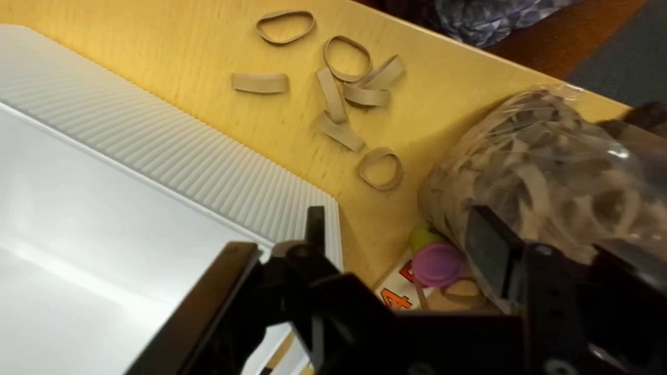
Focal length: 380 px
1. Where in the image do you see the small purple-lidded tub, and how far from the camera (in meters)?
(437,265), 0.39 meters
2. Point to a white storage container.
(218,172)
